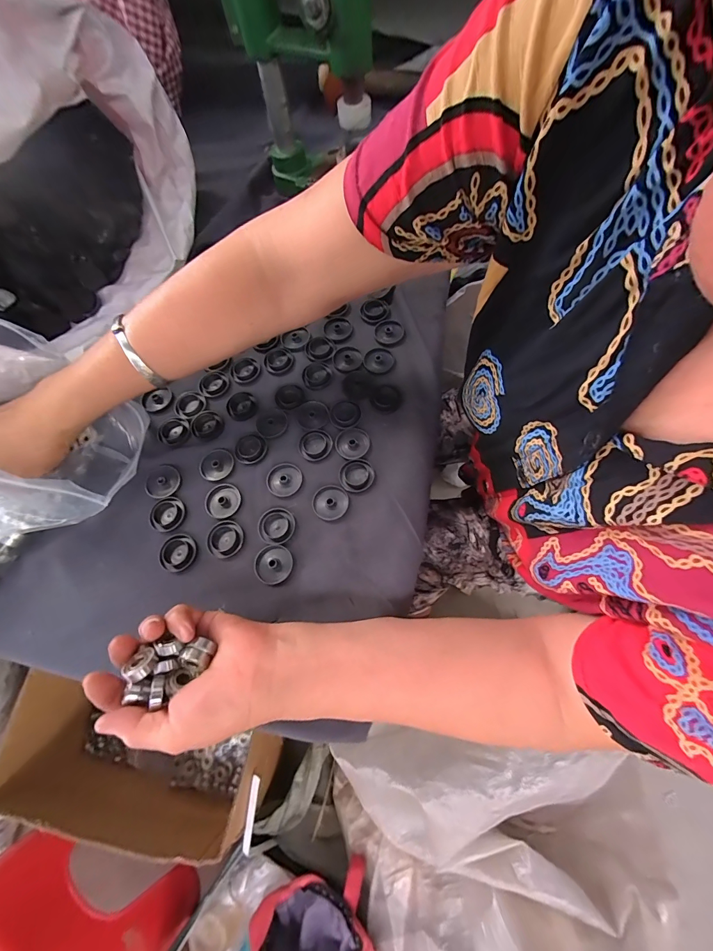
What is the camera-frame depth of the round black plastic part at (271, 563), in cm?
31.1
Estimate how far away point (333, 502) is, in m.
0.328
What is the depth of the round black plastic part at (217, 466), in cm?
35.1
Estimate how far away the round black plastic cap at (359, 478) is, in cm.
33.9
